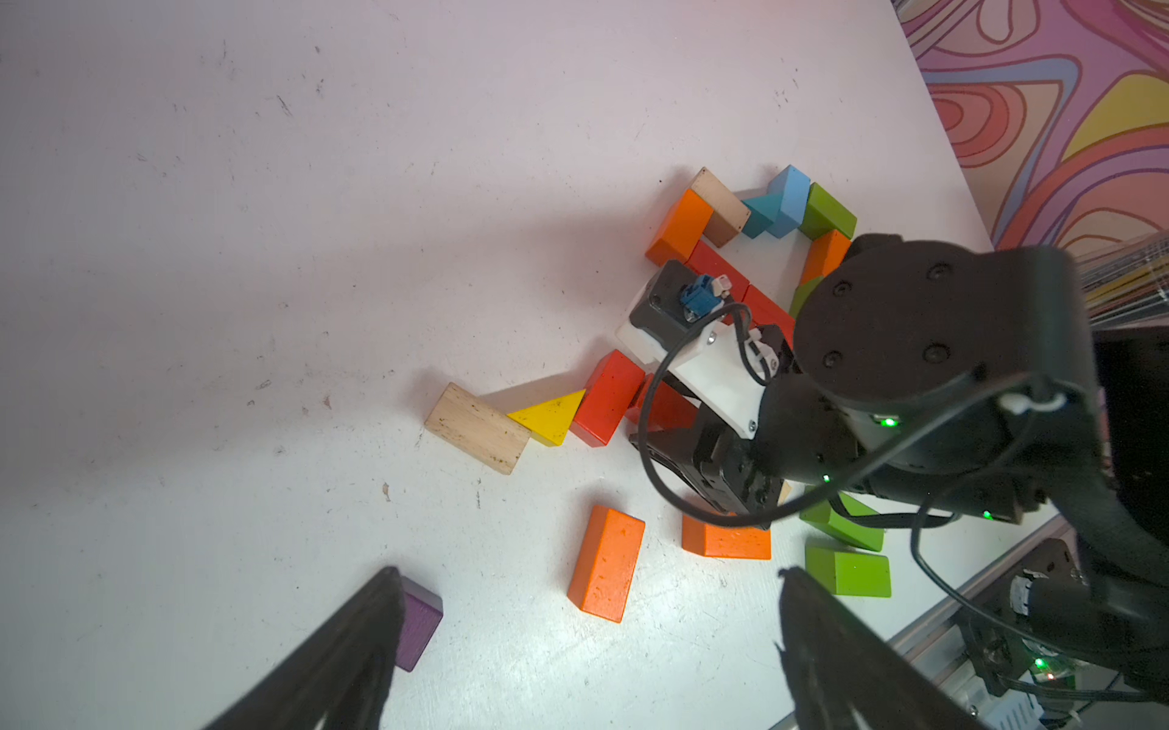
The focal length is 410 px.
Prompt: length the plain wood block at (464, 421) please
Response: approximately 2.3 in

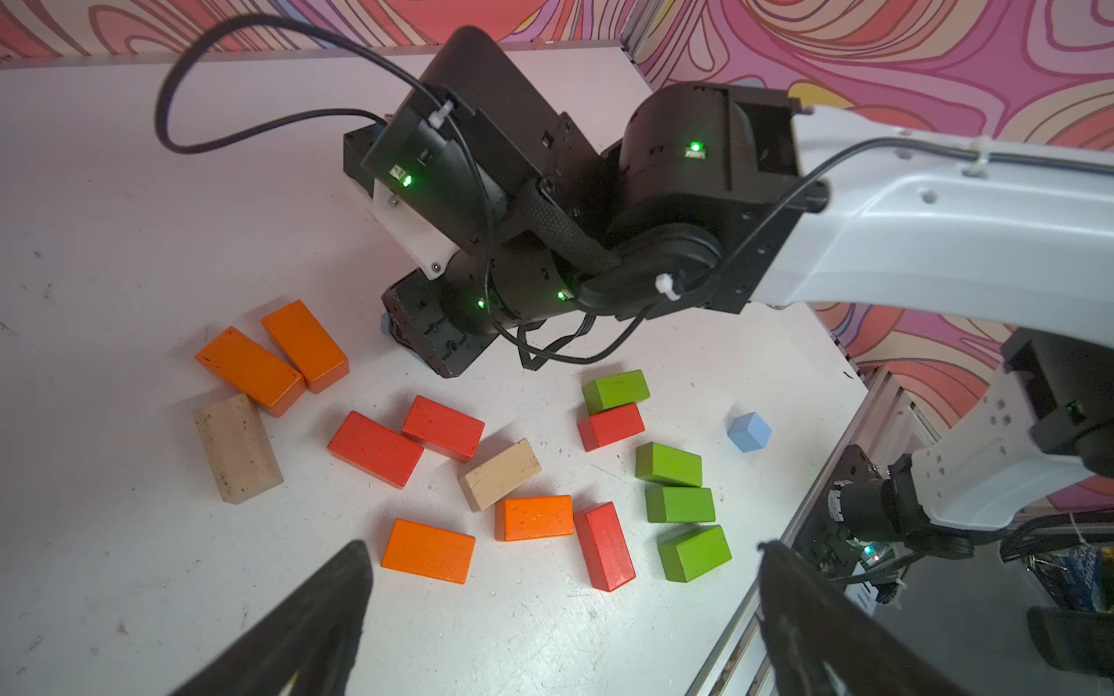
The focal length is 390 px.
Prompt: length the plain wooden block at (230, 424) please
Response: approximately 2.5 in

